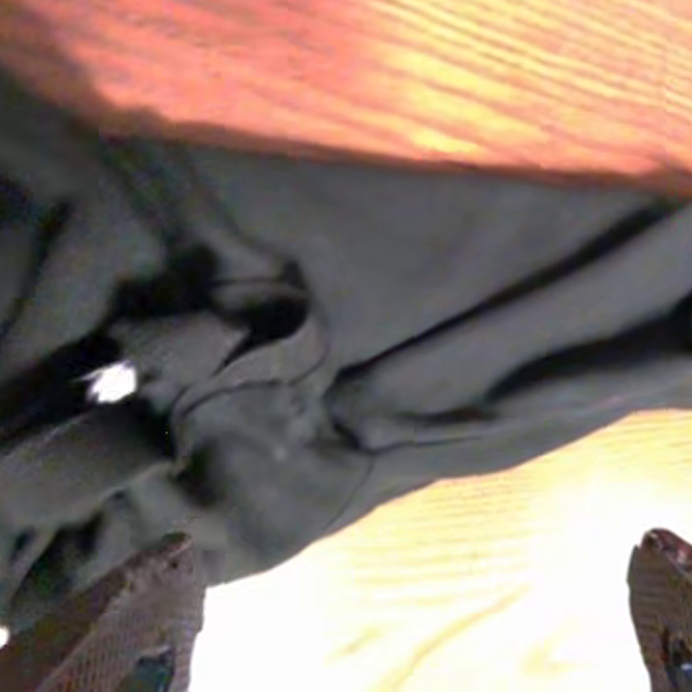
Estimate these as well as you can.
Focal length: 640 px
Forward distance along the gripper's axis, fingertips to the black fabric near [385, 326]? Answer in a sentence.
Depth-wise, along the approach, the black fabric near [385, 326] lies in front of the fingers by 14.5 centimeters.

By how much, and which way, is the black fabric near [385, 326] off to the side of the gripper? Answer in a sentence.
The TCP must translate sideways to align with the black fabric near [385, 326], by 1.2 centimeters to the left.

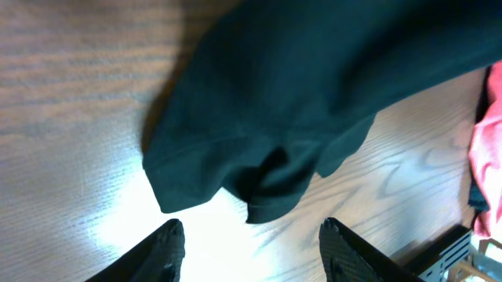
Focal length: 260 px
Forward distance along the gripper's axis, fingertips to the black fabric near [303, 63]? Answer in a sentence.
Depth-wise, along the approach, the black fabric near [303, 63] lies in front of the fingers by 17.1 centimeters.

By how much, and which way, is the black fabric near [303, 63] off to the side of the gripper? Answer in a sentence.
The TCP must translate sideways to align with the black fabric near [303, 63], by 4.7 centimeters to the right.

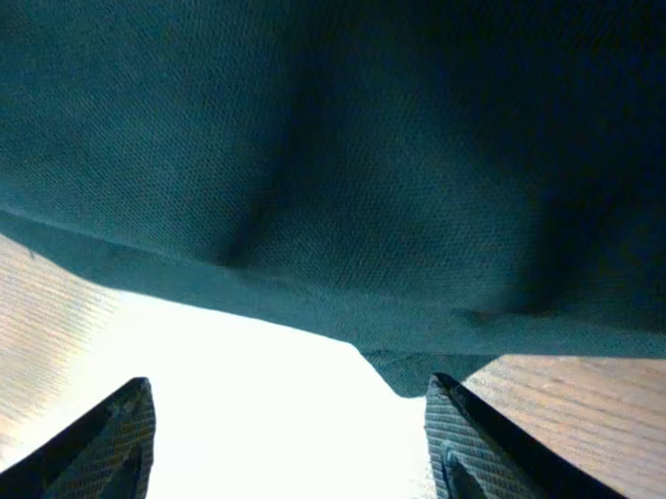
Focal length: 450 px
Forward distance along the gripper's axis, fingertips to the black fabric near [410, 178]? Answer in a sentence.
Depth-wise, along the approach, the black fabric near [410, 178] lies in front of the fingers by 1.3 centimeters.

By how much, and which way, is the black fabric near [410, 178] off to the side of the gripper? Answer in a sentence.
The TCP must translate sideways to align with the black fabric near [410, 178], by 2.4 centimeters to the right.

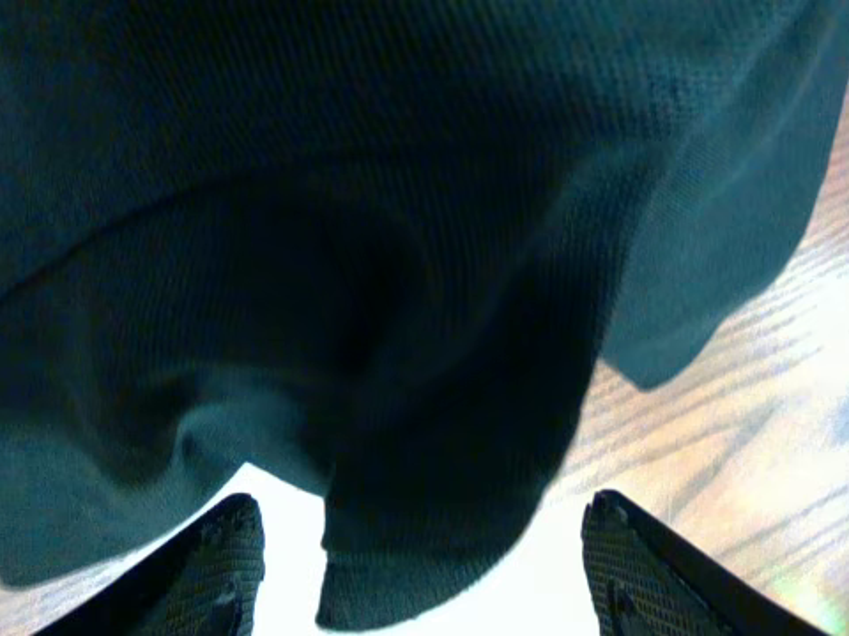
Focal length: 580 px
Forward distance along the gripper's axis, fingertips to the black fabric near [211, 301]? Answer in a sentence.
Depth-wise, along the approach, the black fabric near [211, 301] lies in front of the fingers by 1.5 centimeters.

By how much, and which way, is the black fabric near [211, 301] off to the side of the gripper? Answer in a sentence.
The TCP must translate sideways to align with the black fabric near [211, 301], by 3.4 centimeters to the left.

